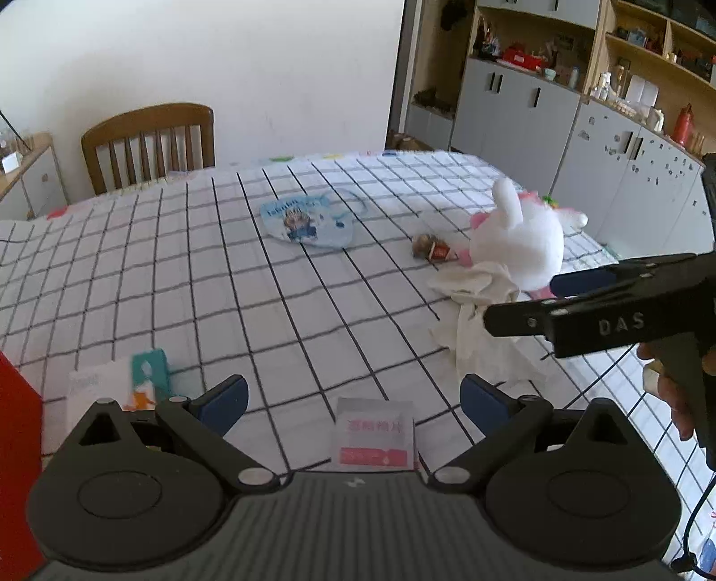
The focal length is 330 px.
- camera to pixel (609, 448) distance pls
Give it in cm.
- Its depth is about 5.4 centimetres.
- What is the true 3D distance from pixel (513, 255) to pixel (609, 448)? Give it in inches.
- Around 9.6 inches.
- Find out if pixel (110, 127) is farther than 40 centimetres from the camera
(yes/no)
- yes
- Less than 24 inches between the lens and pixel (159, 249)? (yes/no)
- yes
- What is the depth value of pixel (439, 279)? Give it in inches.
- That's 12.0 inches.
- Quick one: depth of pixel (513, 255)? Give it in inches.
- It's 10.8 inches away.
